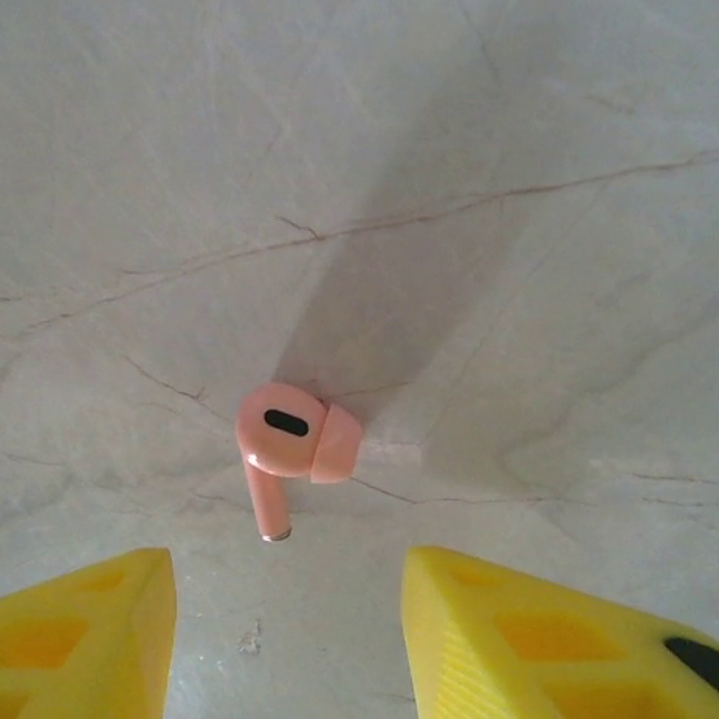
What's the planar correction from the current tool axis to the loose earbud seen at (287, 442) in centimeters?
right by 0.0; up by 1.1

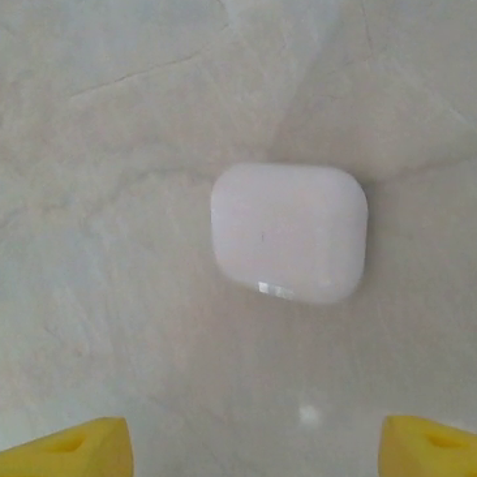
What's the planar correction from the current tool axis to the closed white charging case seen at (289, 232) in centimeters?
right by 1.2; up by 0.7

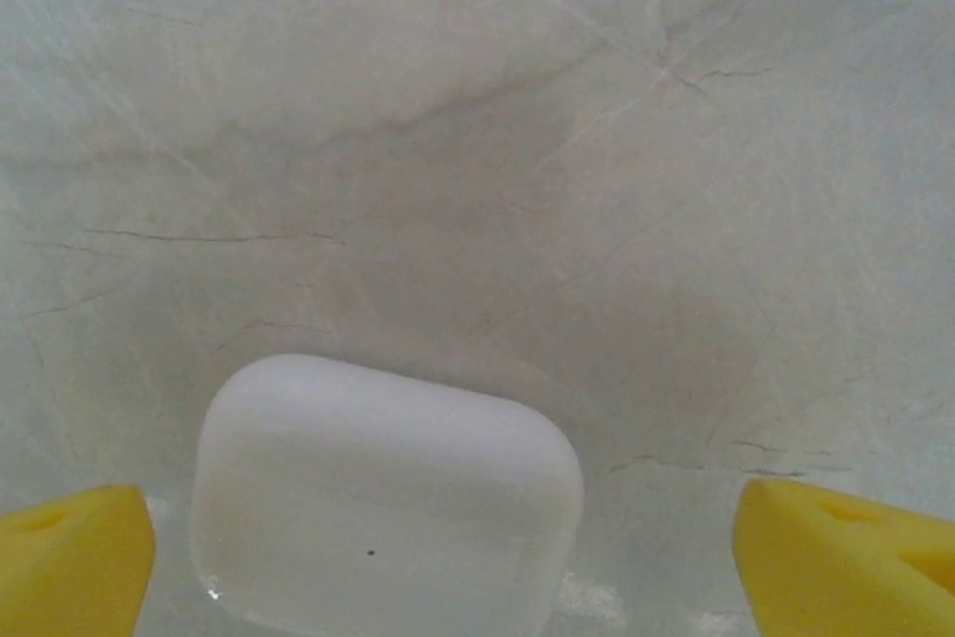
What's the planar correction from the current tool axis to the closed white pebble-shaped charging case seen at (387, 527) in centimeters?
left by 0.8; down by 0.7

